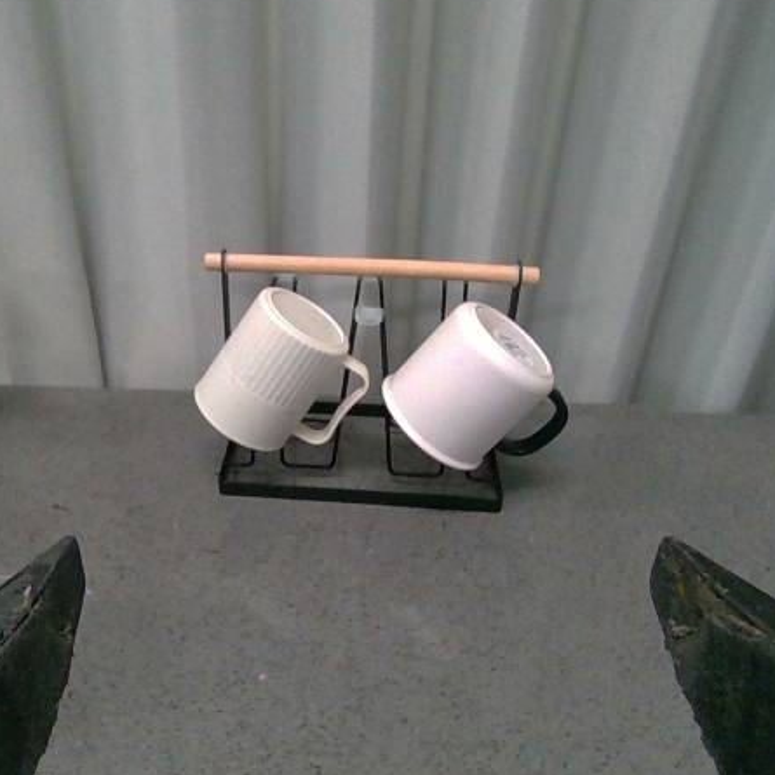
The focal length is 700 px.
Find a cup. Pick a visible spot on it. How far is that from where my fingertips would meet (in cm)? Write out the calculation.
Where the fingertips would meet: pixel (351, 556), depth ≈ 10.0 cm
Cup: pixel (267, 375), depth ≈ 47.8 cm
Forward = object depth - fingertip depth = 47.8 - 10.0 = 37.8 cm
Right of the fingertips ≈ -2.9 cm
Down from the fingertips ≈ -4.0 cm
Total distance = sqrt(forward^2 + right^2 + down^2) = sqrt(37.8^2 + (-2.9)^2 + (-4.0)^2) = 38.1 cm
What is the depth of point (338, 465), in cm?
58.1
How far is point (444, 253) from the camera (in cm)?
64.4
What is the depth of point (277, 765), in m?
0.360
